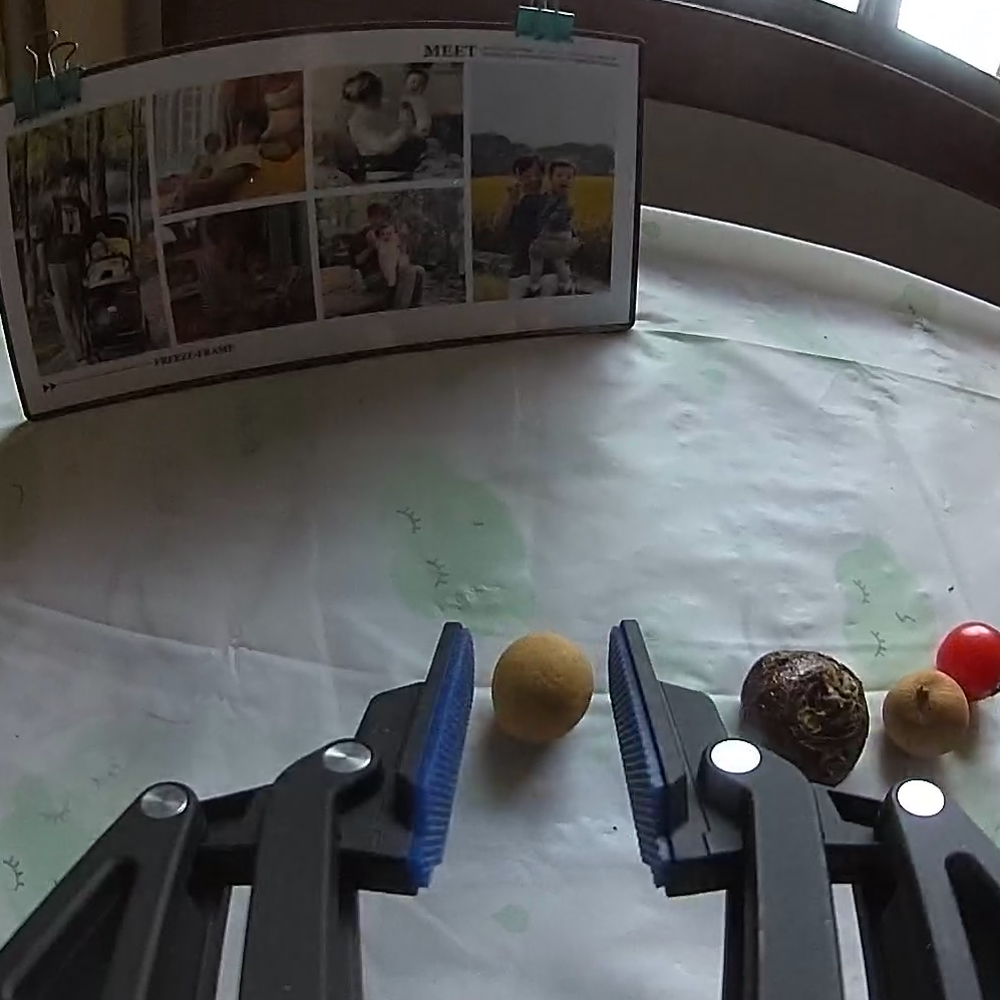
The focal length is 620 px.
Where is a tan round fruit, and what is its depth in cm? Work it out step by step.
Pixel: (542, 686)
Edges: (492, 672), (589, 704)
Size in the image = sqrt((589 - 492)**2 + (704 - 672)**2) = 102 px
Actual size ~ 2.5 cm
Depth = focal length * actual size / size in the image = 620 * 2.5 / 102 = 15.2 cm
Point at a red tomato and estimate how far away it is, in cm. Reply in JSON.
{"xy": [973, 657], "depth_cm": 15.8}
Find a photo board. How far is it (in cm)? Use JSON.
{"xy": [317, 221], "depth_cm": 22.0}
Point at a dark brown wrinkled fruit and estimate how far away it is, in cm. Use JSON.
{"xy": [806, 713], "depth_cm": 14.0}
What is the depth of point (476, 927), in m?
0.11
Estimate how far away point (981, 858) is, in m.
0.05
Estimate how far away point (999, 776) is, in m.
0.14
